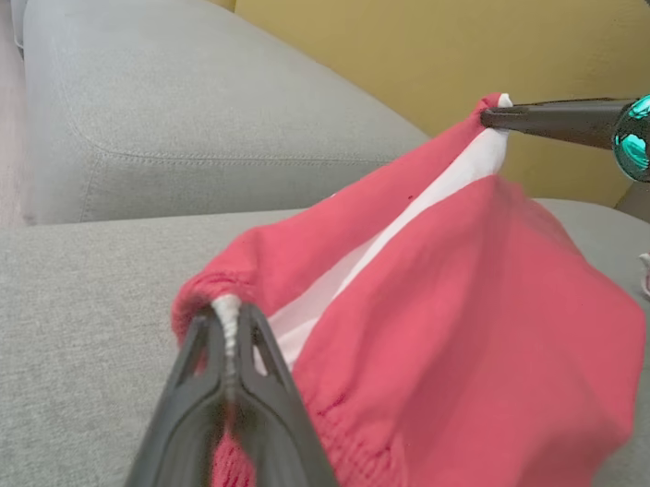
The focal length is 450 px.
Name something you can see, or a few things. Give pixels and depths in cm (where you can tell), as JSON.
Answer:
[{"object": "garment", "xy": [467, 344]}, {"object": "yellow backrest", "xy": [421, 13], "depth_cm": 83.4}]

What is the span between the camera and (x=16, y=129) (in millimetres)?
1077

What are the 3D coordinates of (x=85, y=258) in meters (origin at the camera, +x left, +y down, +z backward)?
(0.133, 0.008, -0.233)

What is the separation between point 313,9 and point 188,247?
0.970m

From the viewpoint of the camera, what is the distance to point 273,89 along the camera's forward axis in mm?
647

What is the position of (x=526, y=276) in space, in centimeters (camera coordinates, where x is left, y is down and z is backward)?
(-10.2, 1.8, -25.7)

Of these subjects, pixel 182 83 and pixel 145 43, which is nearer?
pixel 182 83

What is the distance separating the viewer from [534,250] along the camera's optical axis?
276 mm

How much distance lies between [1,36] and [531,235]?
2174mm

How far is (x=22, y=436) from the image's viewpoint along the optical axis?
0.435 ft

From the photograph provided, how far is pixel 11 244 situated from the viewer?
0.753 ft

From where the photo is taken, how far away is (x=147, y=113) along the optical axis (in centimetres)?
49.0

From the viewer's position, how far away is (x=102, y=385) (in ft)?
0.527

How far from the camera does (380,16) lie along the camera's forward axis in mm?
911

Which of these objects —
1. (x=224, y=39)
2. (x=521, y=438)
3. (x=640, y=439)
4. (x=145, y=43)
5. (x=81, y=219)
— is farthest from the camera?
(x=224, y=39)

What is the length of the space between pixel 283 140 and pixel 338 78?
1.212 feet

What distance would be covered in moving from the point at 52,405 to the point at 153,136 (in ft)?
1.240

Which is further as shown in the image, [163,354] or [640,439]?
[640,439]
